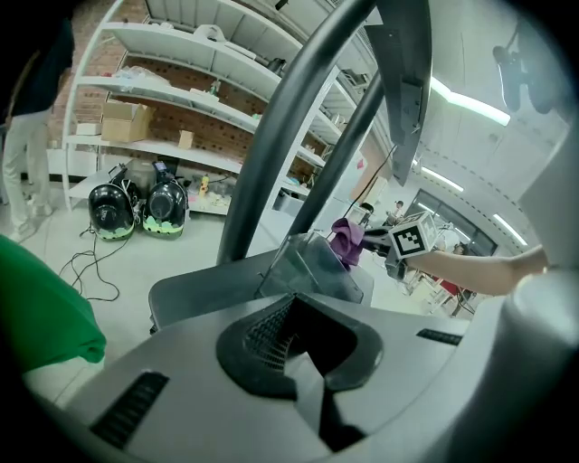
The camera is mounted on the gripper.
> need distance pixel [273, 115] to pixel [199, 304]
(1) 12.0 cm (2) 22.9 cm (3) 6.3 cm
2
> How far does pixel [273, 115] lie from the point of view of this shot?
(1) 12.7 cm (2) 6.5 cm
1
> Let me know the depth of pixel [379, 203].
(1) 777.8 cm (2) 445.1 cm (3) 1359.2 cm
2
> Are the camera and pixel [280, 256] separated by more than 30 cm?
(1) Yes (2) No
2
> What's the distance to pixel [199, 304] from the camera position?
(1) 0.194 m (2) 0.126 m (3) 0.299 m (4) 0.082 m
2
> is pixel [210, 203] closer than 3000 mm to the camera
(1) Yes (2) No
1
